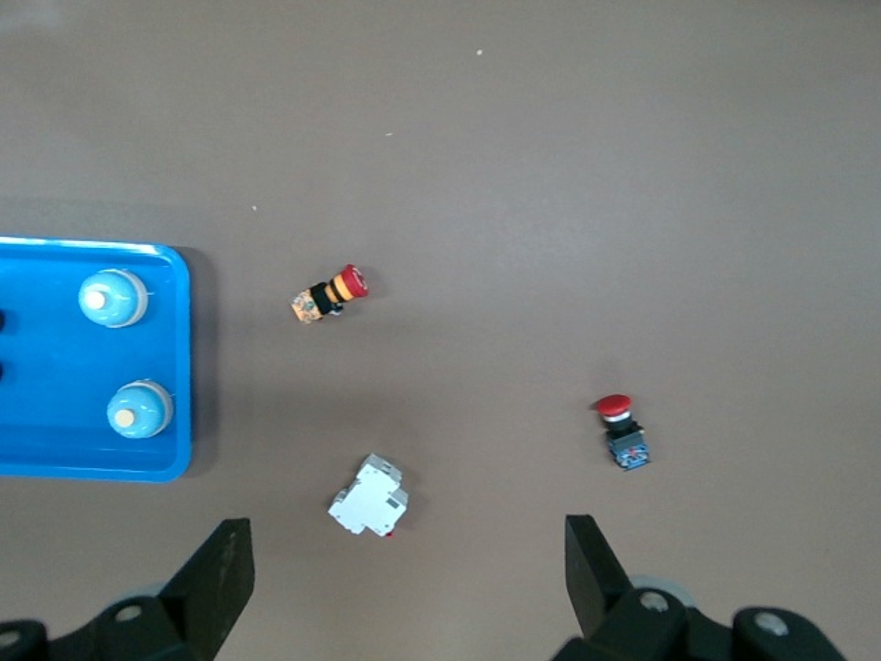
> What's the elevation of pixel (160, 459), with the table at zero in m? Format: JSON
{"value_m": 0.017}
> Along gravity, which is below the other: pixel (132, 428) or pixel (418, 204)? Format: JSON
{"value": "pixel (418, 204)"}
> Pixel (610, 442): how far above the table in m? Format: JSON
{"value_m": 0.021}
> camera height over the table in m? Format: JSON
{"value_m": 0.590}
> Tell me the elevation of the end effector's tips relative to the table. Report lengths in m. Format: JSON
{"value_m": 0.435}
